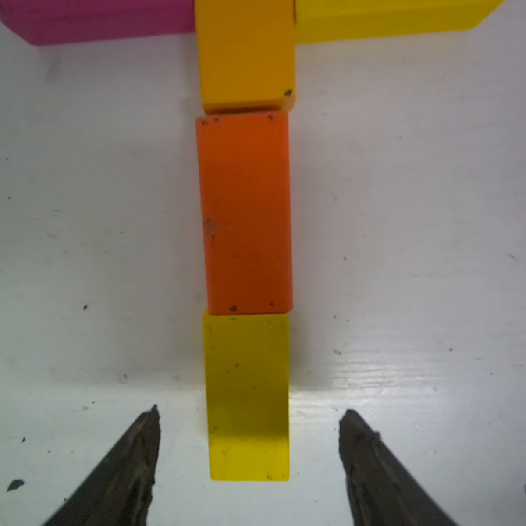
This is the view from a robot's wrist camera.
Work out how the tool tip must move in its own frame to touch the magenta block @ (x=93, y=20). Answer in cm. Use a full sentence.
In the tool frame, the magenta block @ (x=93, y=20) is offset from the fingertips by 4.9 cm to the left, 10.9 cm up and 5.0 cm forward.

